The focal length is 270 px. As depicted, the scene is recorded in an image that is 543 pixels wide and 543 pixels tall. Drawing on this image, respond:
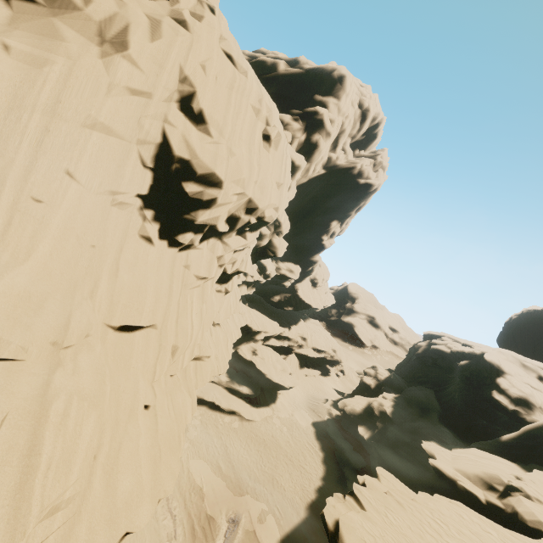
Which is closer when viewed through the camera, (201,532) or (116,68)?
(116,68)

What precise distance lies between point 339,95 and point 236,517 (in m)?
44.8

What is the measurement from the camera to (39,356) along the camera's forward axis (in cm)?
580

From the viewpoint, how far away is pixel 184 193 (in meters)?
12.1

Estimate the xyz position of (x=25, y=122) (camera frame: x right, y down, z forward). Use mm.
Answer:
(-6390, -3860, 7039)

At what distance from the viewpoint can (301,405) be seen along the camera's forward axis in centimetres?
4150

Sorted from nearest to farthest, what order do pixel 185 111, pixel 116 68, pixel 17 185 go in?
pixel 17 185 < pixel 116 68 < pixel 185 111

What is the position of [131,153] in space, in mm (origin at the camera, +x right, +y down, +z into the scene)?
(-5422, -4598, 10547)

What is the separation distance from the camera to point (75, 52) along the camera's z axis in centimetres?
802

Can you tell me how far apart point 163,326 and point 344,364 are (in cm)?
6288

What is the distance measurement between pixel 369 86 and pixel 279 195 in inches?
1287

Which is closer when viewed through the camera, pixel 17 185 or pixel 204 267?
pixel 17 185

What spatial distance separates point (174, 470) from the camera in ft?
28.3

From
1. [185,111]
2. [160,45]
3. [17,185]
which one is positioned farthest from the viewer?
[185,111]

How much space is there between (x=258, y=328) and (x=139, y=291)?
30.3 meters

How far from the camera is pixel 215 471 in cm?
2697

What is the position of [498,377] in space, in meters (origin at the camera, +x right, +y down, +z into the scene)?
(25.76, 12.08, 30.81)

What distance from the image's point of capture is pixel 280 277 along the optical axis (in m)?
46.5

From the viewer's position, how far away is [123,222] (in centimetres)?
1072

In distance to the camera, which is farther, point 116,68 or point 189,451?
point 189,451

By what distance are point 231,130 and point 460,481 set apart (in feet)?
96.6

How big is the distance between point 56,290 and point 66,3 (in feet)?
31.7

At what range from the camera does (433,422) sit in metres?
33.2
